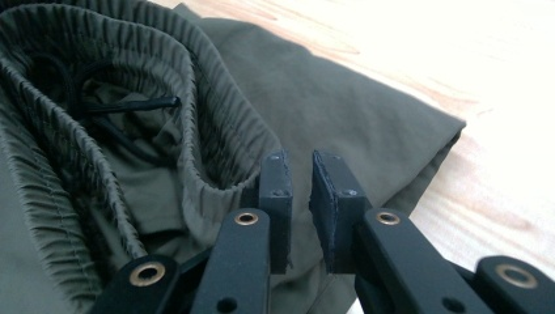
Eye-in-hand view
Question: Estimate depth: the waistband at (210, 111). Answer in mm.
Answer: approximately 177 mm

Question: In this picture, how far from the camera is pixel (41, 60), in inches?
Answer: approximately 7.2 in

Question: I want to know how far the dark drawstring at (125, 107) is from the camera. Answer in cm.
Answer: approximately 18.4 cm

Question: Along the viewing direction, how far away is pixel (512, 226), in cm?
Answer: approximately 14.3 cm

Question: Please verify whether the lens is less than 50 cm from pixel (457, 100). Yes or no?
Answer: yes

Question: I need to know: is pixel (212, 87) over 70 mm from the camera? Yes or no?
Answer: yes

